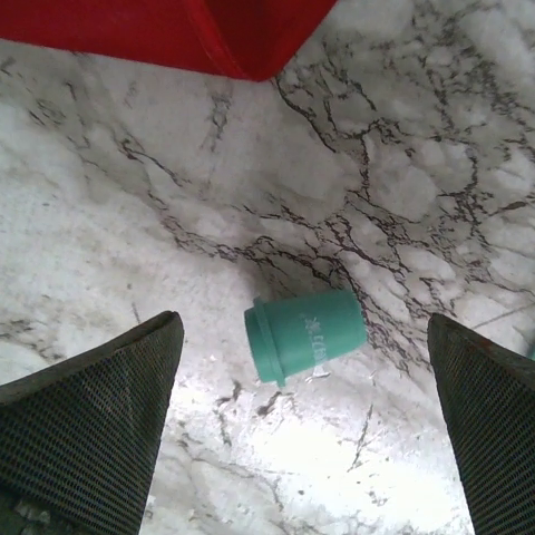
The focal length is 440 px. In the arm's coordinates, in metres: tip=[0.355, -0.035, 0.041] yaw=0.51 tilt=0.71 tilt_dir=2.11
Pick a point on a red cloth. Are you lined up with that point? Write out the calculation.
Red cloth: pixel (246, 39)
Where the gripper would land, going straight down: (291, 310)
Offset right in the picture ≈ -0.018 m
Offset up in the picture ≈ 0.102 m
Picture right, in the arm's axes = (cos(yaw), sin(yaw)) = (cos(0.51), sin(0.51)) = (0.873, 0.488)
Picture up, in the arm's axes = (-sin(yaw), cos(yaw)) = (-0.488, 0.873)
Move = offset right * picture right + offset up * picture up = -0.018 * (0.873, 0.488) + 0.102 * (-0.488, 0.873) = (-0.065, 0.080) m
Goal = tip + move = (0.355, -0.035) + (-0.065, 0.080) = (0.290, 0.045) m
Length of the move = sqrt((-0.065)^2 + 0.080^2) = 0.103 m
Lined up (within 0.02 m)? 0.103 >= 0.02, so no
